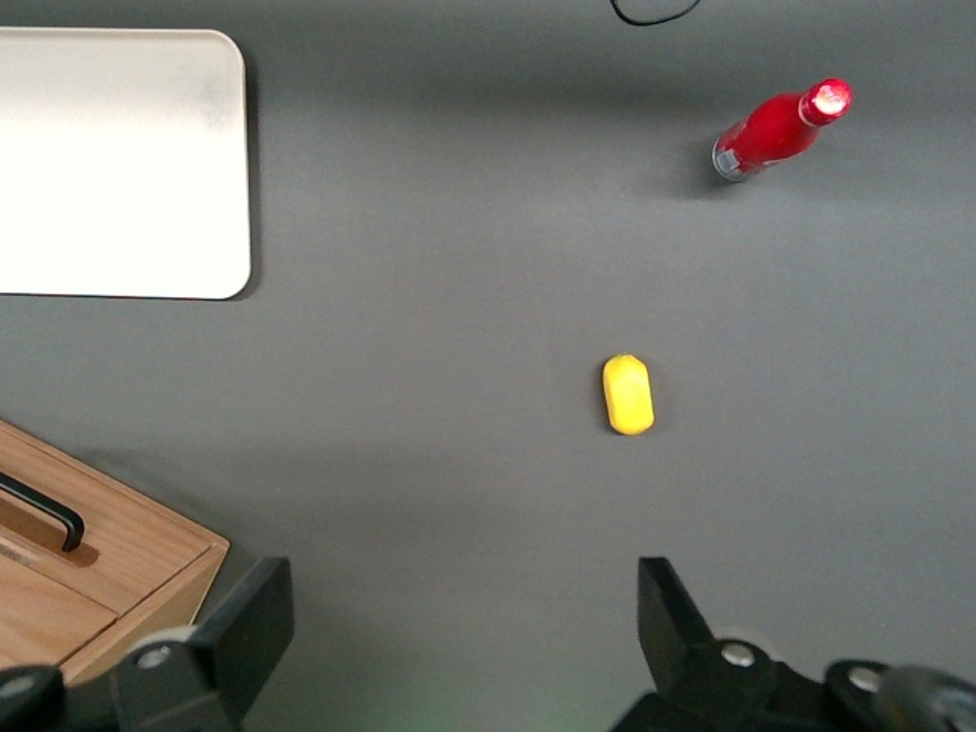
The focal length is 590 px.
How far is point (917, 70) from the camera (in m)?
0.567
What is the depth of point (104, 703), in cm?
9.3
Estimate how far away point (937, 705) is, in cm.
8.6
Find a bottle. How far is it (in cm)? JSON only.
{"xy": [784, 125], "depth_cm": 44.5}
